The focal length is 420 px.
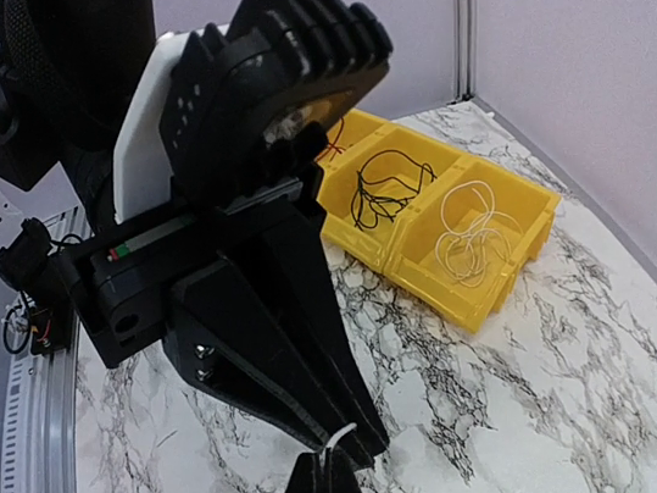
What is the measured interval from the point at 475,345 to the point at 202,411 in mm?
286

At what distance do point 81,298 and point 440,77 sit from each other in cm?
78.2

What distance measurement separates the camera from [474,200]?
0.510 m

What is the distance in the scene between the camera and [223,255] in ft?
0.399

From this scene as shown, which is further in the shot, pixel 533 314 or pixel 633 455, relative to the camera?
pixel 533 314

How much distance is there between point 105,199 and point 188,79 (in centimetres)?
9.6

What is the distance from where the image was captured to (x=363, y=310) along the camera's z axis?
45.1cm

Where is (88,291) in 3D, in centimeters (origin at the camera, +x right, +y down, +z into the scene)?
(-7.2, 1.3, 11.2)

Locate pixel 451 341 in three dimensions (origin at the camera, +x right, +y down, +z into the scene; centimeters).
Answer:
(12.6, 9.6, 40.9)

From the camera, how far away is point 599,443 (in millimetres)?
305

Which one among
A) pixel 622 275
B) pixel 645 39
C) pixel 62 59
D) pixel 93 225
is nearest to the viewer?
pixel 62 59

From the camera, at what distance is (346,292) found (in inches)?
18.58

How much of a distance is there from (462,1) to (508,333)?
0.578 metres

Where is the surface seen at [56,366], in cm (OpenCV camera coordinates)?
(-35.4, 15.5, 45.3)

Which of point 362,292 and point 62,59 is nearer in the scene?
point 62,59

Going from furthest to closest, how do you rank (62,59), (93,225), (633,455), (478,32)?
(478,32)
(633,455)
(93,225)
(62,59)

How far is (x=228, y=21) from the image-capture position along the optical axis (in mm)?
572

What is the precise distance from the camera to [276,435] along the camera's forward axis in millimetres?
368

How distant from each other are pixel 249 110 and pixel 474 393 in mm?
374

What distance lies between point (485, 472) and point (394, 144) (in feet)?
1.345

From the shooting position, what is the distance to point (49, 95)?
0.412 ft

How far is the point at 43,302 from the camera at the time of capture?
497 mm

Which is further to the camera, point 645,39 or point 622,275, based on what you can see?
point 622,275
